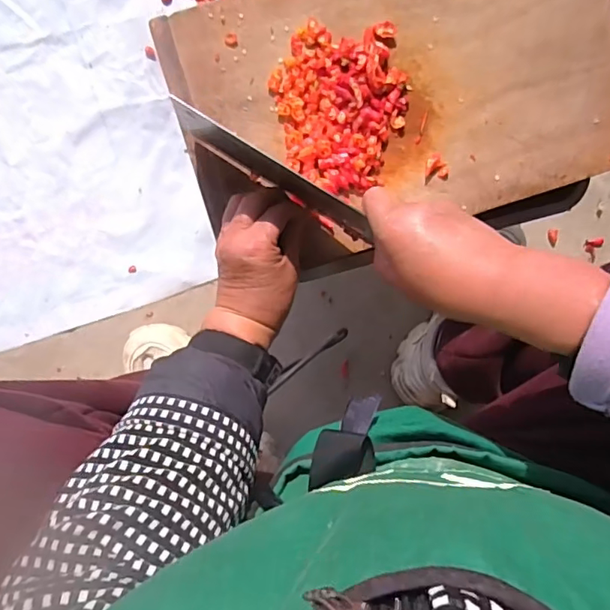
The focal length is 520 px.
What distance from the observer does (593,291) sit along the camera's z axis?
28.0 cm

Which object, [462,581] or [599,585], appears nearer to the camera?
[462,581]

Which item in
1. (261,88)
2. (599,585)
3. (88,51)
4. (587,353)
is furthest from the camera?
(88,51)

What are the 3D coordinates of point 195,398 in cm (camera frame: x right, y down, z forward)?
(-7.2, 6.1, 35.1)

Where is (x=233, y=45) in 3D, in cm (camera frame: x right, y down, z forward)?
(-6.2, -22.6, 44.4)

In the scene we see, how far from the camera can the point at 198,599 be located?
0.589ft

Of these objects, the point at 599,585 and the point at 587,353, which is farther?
the point at 587,353

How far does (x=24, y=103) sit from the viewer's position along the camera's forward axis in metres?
0.675

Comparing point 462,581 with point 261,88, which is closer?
point 462,581

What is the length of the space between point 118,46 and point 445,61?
445 mm

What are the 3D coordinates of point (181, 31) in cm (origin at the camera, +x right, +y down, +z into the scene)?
(-10.6, -23.6, 44.0)

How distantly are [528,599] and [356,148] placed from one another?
1.218 ft

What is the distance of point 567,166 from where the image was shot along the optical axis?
0.478m

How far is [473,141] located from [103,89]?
0.488m

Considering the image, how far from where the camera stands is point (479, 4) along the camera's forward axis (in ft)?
1.505

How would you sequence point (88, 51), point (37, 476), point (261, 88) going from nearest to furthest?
point (37, 476) → point (261, 88) → point (88, 51)

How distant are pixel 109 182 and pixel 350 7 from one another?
1.295 feet

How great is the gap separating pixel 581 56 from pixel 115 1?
1.867 ft

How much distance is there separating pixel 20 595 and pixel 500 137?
0.477 meters

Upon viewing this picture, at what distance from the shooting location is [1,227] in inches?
26.84

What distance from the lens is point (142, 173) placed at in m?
0.690

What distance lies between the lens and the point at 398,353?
727mm

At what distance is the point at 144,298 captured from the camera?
2.312 feet
